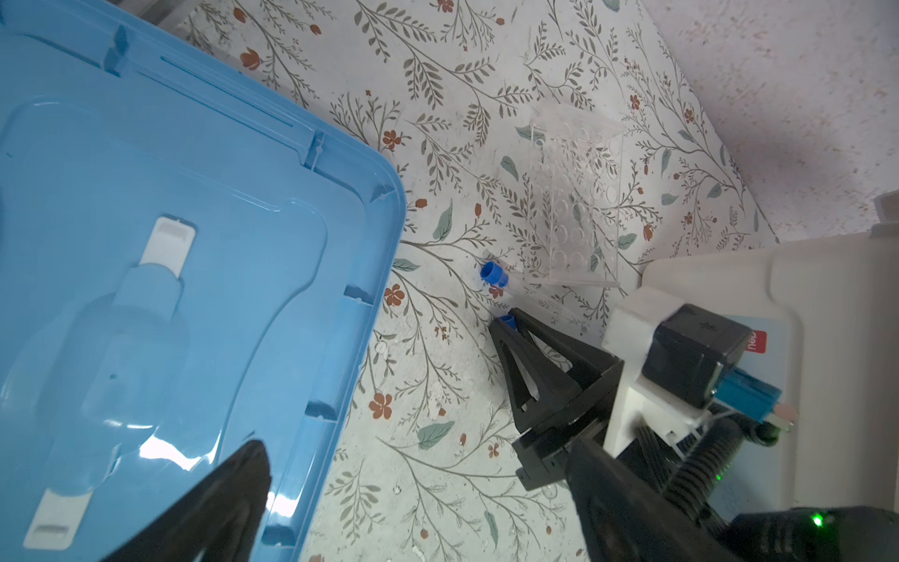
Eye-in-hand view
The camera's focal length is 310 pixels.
With the gripper not moving, is it right or left that the blue cap at <494, 276> must go in the image to align with it? Return JSON. -> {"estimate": "left"}
Is the blue lid at <201, 221> more than 7.9cm distant from the gripper fingertips along a straight line? Return JSON. -> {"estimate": true}
Would moving the gripper ahead by 6.6cm carry its fingertips past the blue cap at <494, 276>? Return JSON. -> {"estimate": false}
